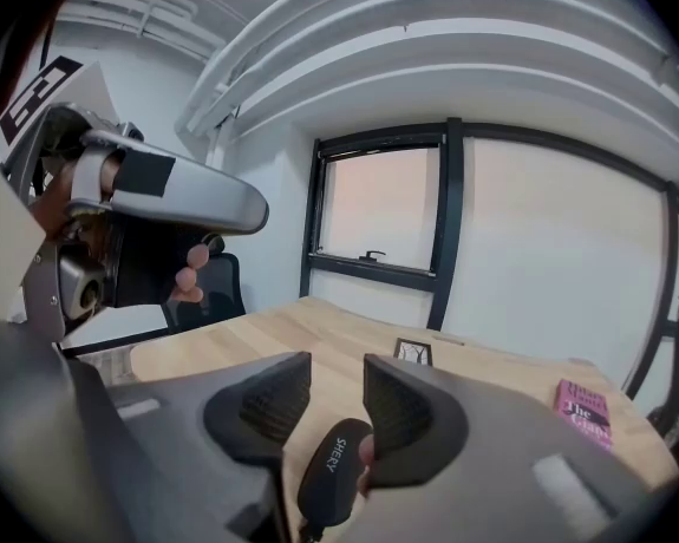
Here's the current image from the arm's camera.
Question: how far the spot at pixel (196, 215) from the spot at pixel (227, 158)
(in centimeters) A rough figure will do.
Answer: 188 centimeters

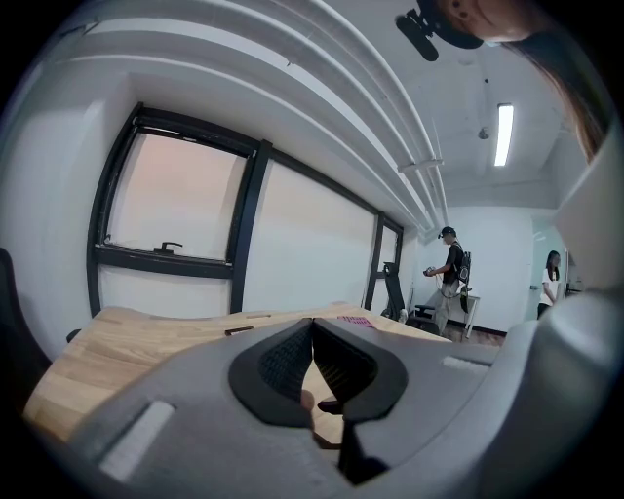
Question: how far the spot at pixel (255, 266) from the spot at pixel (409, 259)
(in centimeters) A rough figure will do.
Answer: 264 centimeters

